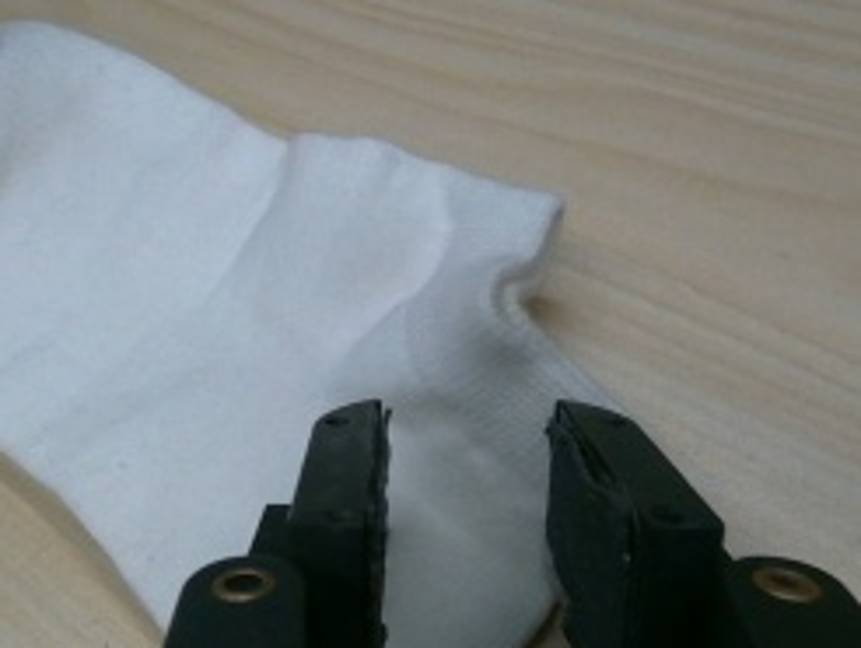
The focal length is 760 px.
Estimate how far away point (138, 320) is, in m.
0.134
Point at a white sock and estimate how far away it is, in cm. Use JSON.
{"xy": [152, 281], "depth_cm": 13.8}
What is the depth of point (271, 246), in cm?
12.9
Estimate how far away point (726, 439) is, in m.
0.119
